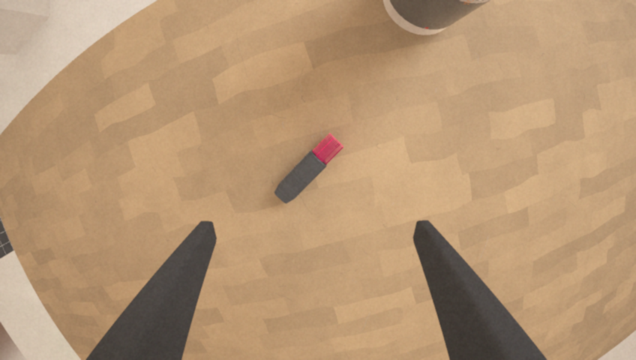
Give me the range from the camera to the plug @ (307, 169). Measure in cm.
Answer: Around 17.1 cm.
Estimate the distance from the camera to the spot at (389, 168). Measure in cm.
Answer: That's 18.2 cm.
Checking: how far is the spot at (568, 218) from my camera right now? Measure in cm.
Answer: I'd estimate 18.3 cm.
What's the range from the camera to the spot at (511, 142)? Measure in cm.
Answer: I'd estimate 17.2 cm.
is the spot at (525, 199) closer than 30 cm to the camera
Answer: Yes.
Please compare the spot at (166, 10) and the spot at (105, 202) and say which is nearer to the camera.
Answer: The spot at (166, 10) is nearer the lens.
